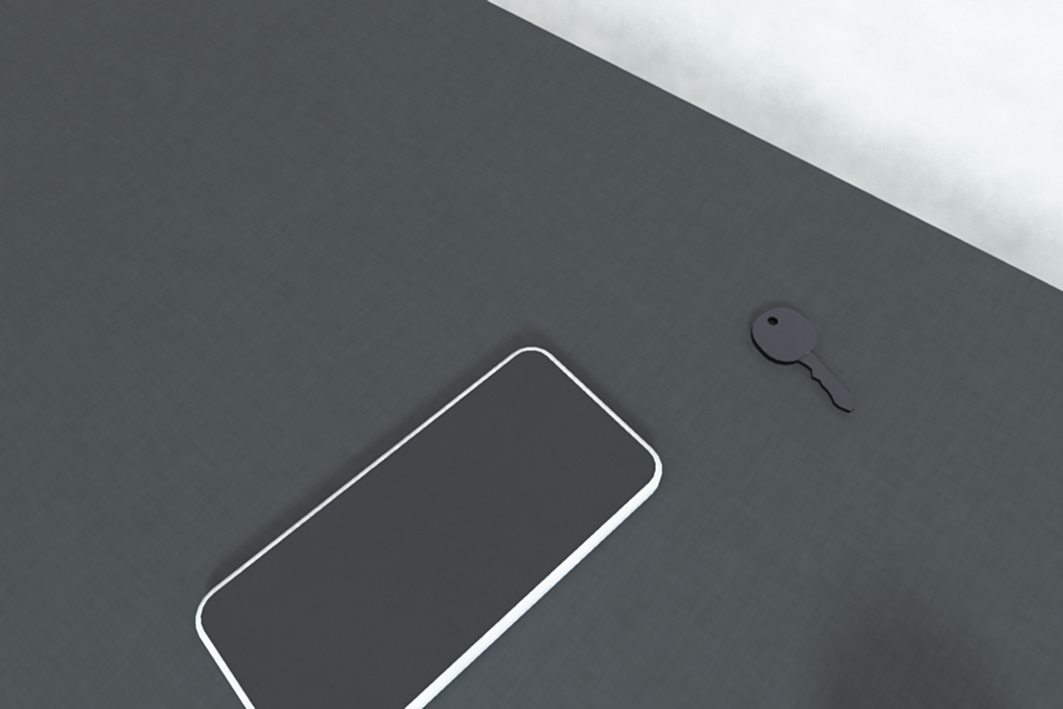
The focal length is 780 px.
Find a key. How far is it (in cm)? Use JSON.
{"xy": [796, 349], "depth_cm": 29.1}
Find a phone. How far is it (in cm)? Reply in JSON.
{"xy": [431, 547], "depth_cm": 25.2}
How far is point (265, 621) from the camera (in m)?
0.242
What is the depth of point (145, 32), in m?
0.399
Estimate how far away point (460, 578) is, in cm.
24.7
